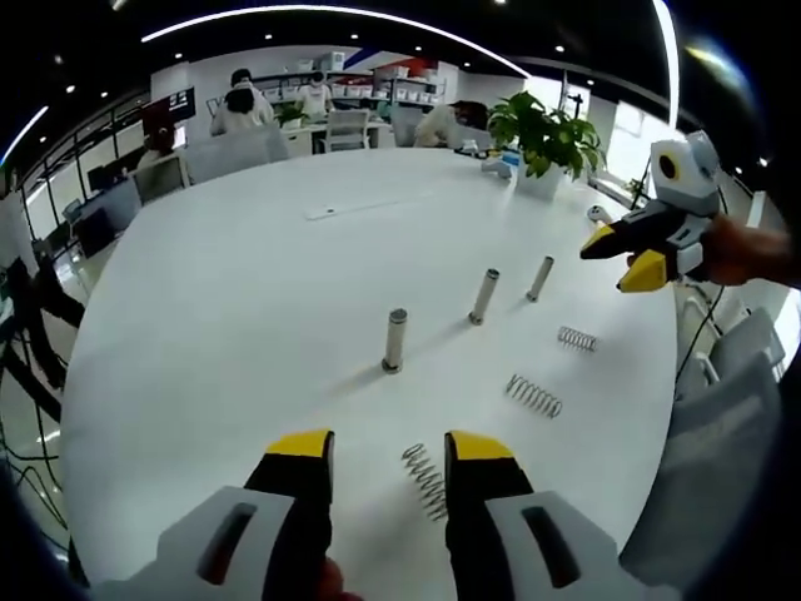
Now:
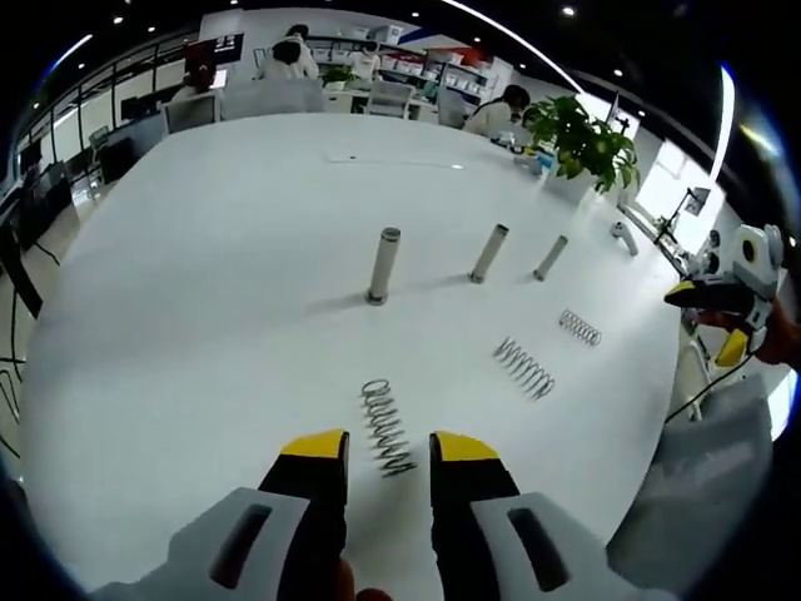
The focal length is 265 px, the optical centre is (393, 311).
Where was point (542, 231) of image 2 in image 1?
[525, 243]
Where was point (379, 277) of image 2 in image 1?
[394, 351]
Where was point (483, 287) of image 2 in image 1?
[484, 327]
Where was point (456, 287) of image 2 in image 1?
[460, 335]
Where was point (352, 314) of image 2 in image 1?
[374, 388]
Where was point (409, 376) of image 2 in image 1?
[437, 432]
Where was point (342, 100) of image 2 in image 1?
[301, 138]
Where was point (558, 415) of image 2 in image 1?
[571, 428]
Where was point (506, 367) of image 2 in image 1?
[518, 400]
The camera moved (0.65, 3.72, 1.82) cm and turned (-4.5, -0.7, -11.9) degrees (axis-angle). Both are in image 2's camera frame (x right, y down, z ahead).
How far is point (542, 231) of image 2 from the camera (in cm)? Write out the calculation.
Same point in image 1: (525, 243)
Lens distortion: too large to triangulate
Estimated depth ≈ 37.8 cm
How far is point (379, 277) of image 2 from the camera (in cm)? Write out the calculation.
Same point in image 1: (394, 351)
Lens distortion: small
Corrected for the turn = (394, 351) rotated by (4.5, 0.7, 11.9) degrees = (391, 330)
Disparity in y = 330 - 277 = 53 px
Pixels from centre = 330 - 311 = 19 px
Depth = (focal length * move down - pixels from centre * move ahead) / disparity = (265 * 3.72 - 19 * 1.82) / 53 = (985.8 - 34.58) / 53 = 951.22 / 53 = 17.9 cm
